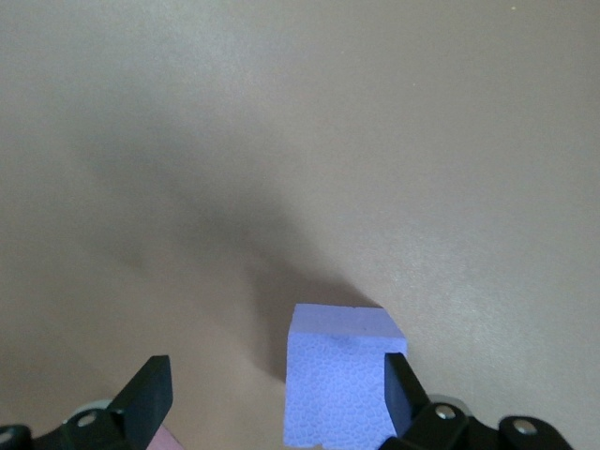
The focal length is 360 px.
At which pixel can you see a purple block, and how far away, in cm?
(337, 383), 17.8 cm

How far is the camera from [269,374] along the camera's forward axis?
24.1cm

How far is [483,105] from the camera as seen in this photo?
0.230 meters

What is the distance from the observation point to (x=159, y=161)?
0.239 meters

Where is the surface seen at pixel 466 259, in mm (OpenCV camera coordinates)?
(106, 21, 234)

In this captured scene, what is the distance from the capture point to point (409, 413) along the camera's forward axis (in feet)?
0.374

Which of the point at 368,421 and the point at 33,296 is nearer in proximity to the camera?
the point at 368,421

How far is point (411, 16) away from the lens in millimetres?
230

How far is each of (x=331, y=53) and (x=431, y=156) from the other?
9.2 cm

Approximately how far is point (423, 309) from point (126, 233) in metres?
0.203

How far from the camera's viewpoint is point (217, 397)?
0.795ft

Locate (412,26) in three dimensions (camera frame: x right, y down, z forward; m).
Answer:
(0.071, -0.128, 0.230)

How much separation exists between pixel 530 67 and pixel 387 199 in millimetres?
123

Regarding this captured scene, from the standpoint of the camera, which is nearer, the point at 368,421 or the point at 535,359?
the point at 368,421

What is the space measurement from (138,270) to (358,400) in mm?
161

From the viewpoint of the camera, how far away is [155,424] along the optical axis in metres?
0.132

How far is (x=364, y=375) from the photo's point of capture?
0.177 meters
